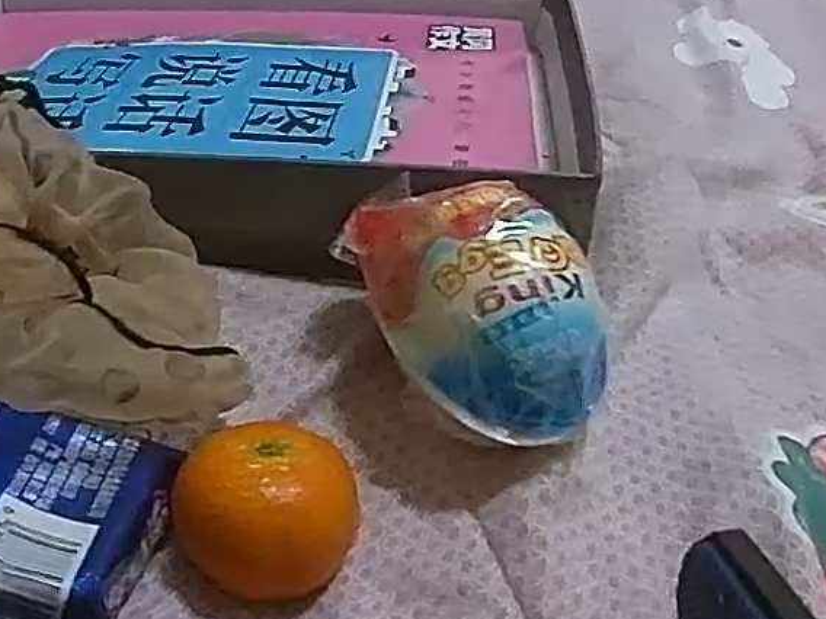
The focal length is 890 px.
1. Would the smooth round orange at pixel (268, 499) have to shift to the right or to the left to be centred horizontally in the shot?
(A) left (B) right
(B) right
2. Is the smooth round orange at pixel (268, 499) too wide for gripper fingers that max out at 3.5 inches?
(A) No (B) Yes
(A) No
